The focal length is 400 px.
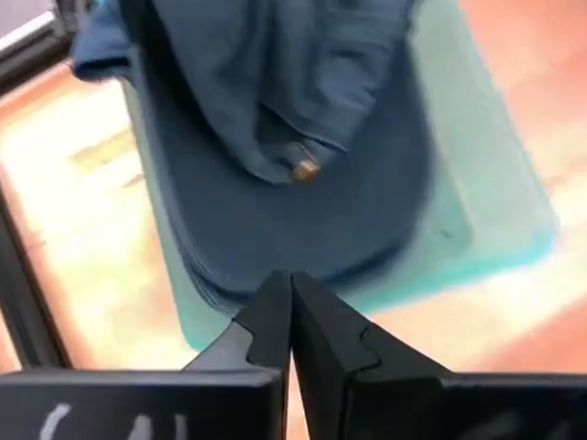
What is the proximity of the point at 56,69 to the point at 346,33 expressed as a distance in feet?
0.739

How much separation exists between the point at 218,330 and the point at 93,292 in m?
0.096

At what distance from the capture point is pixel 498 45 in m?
0.294

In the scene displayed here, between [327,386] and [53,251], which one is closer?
[327,386]

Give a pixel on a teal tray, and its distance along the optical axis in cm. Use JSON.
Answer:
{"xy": [488, 208], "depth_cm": 27.3}

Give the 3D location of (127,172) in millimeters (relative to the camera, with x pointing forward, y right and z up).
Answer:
(280, -121, 35)

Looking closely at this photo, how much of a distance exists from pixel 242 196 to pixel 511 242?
179 mm

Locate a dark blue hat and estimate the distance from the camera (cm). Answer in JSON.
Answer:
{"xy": [292, 183], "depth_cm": 22.8}

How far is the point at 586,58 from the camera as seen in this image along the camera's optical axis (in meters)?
0.289

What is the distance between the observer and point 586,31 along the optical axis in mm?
292

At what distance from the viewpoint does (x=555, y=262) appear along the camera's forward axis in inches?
10.45

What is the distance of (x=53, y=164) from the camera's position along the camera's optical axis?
283 mm

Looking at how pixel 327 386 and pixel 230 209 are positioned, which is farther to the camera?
pixel 230 209

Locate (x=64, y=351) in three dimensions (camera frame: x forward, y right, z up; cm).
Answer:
(26.1, -16.0, -9.2)

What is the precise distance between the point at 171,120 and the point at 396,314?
0.184m

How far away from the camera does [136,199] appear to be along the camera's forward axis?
0.909 ft

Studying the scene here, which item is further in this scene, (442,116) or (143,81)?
(442,116)

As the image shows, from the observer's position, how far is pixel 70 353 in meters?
0.260

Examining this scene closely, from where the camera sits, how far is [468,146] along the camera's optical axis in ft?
0.921
